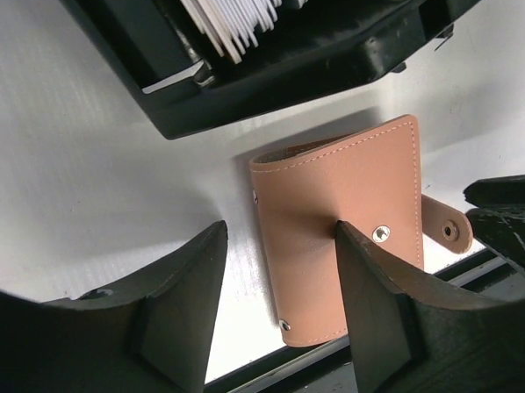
Along the gripper's forward direction, how far do the fingertips have left to the leather at 357,179 (millimeters)? 12 millimetres
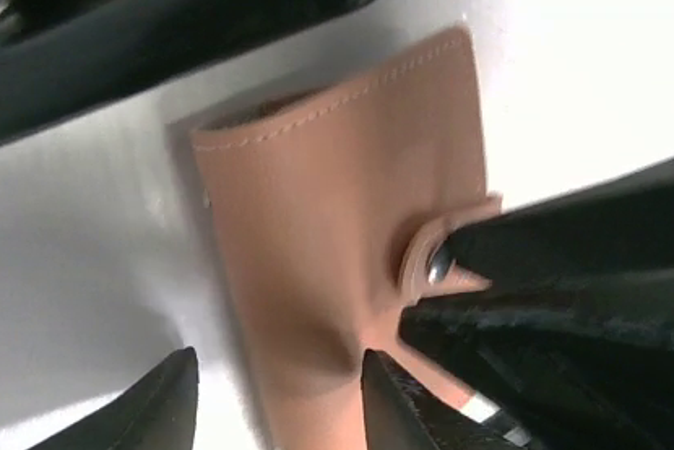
Along the gripper's forward direction, how far do the fingertips have left to the leather at 337,189 (millimeters)? 21 millimetres
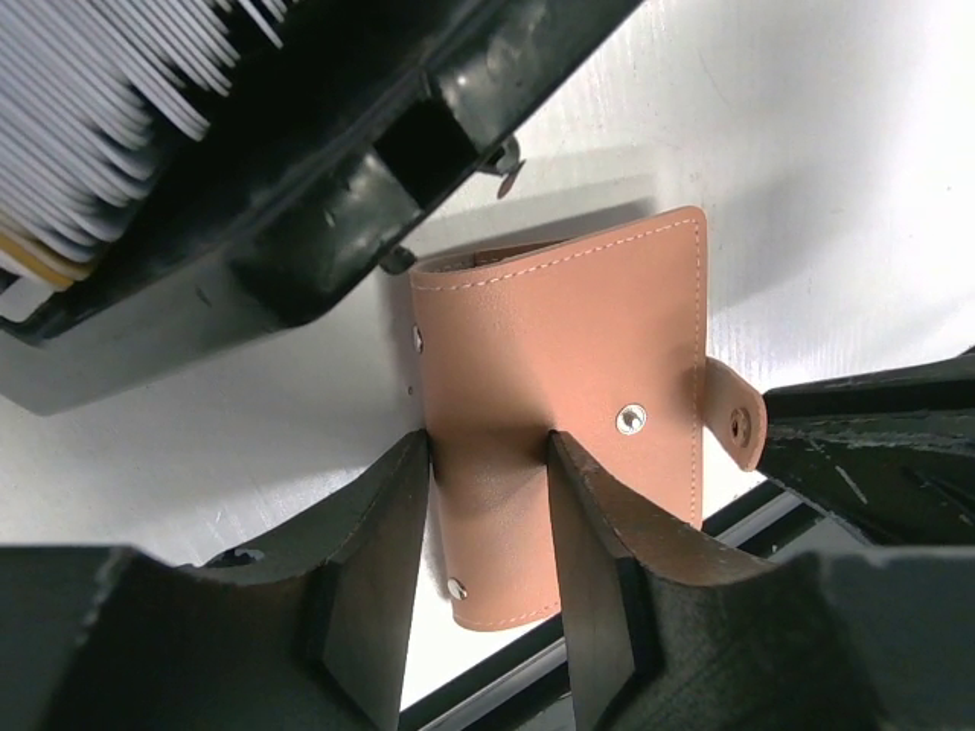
Along the gripper's forward direction, how far do the fingertips have left to the leather at 546,335 (millimeters)? 12 millimetres
